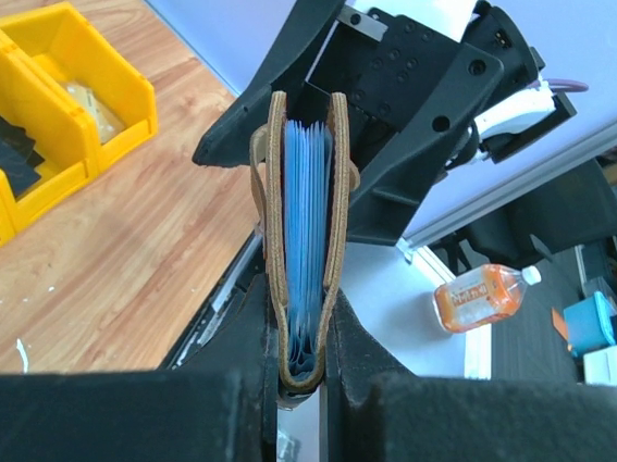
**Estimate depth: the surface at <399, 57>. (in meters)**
0.233 m.

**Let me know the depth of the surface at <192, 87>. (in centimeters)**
76.1 cm.

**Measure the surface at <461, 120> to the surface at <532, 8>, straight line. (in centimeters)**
61.7 cm.

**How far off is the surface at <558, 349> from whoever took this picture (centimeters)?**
360.9 cm.

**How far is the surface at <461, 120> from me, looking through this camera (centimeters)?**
20.7 cm.

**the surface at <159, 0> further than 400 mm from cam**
Yes.

